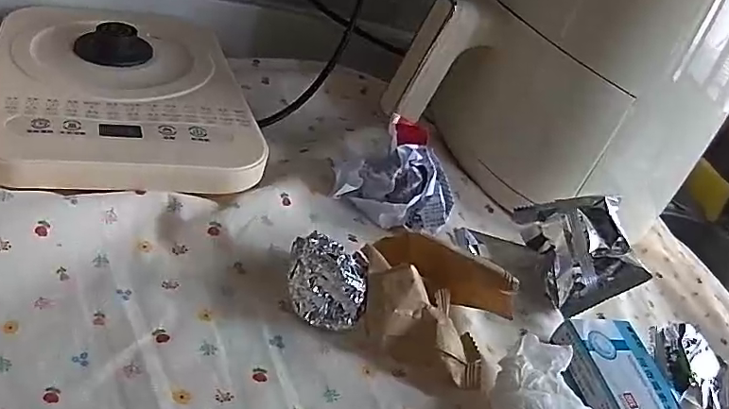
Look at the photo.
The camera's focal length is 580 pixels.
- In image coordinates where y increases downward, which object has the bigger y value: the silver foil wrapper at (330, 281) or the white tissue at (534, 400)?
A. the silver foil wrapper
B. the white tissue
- B
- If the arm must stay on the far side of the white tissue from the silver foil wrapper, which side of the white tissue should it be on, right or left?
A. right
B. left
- A
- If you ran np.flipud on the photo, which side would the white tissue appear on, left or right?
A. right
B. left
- A
